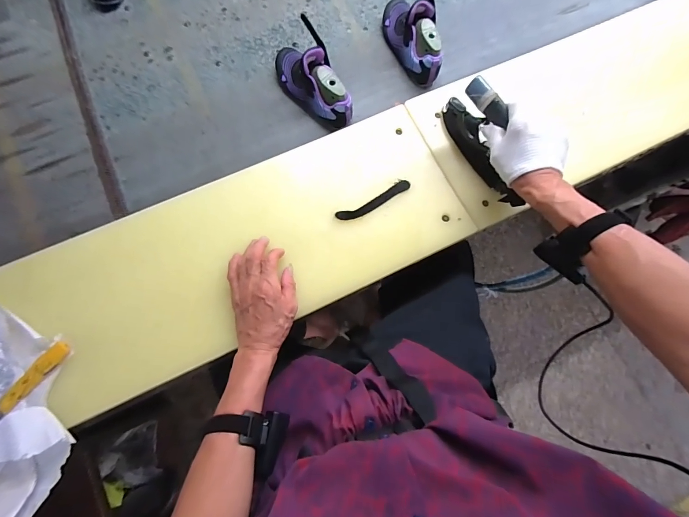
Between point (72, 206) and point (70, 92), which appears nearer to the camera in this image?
point (72, 206)

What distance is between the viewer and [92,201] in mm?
598

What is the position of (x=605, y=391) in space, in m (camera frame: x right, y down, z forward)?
(1.008, 0.511, 1.245)

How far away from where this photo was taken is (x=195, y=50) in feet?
2.231

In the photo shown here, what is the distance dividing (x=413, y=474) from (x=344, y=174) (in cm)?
42.9

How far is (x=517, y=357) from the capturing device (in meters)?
1.222

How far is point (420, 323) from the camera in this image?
55.4 cm

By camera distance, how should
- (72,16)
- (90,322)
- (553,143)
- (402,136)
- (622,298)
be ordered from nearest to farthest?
(622,298), (553,143), (90,322), (402,136), (72,16)

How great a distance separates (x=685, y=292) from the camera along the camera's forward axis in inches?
11.72

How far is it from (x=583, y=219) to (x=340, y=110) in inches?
16.68

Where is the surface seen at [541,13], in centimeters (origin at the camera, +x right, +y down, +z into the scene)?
(45.2, -56.2, 75.2)

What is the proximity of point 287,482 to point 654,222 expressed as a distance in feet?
4.277

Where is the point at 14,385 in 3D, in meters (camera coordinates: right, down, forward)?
(-0.455, 0.176, 0.453)

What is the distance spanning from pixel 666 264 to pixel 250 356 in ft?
1.546

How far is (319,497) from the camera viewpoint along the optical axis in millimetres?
293

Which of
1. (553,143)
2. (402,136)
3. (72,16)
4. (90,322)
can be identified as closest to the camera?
(553,143)

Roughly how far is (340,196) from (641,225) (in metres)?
1.126

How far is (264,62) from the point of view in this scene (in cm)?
68.3

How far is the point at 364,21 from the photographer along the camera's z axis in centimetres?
71.5

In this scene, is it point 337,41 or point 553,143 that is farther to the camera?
point 337,41

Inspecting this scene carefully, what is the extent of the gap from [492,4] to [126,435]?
58.65 inches

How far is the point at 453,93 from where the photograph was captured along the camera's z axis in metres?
0.598

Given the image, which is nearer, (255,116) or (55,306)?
(55,306)
